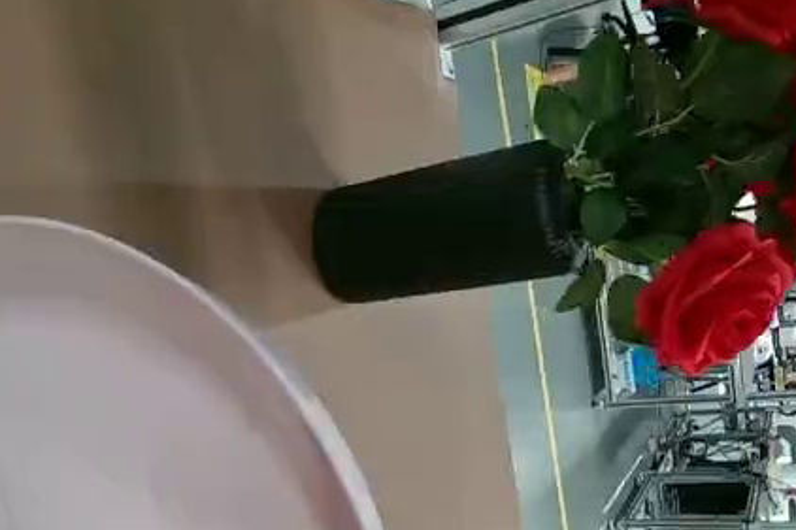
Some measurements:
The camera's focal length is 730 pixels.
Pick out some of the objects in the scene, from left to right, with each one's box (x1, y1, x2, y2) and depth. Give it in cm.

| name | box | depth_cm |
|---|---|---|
| black vase | [313, 141, 575, 302] | 48.7 |
| red rose | [638, 221, 796, 375] | 41.4 |

